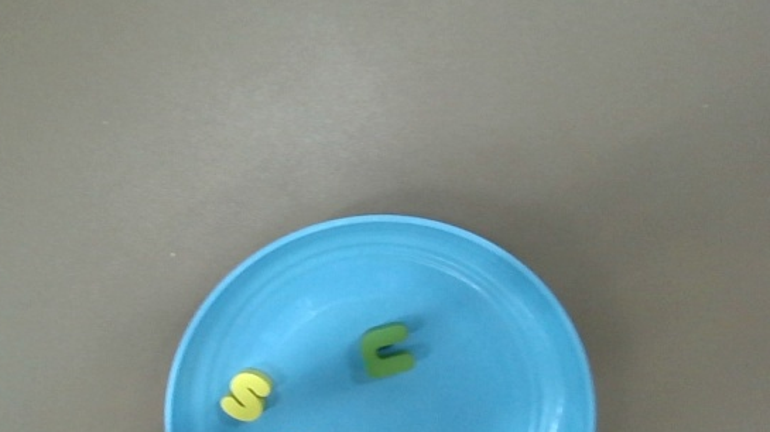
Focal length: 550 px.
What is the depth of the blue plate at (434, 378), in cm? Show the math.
Real span ≈ 18.7 cm
Opposite edges: (183, 339), (594, 404)
Span in the image = sqrt((594 - 183)^2 + (404 - 339)^2) = 416 px
Distance from the camera = focal length * real span / span in the image = 550 * 18.7 / 416 = 24.7 cm
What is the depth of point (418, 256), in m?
0.252
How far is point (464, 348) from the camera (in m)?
0.262
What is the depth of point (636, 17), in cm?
24.6
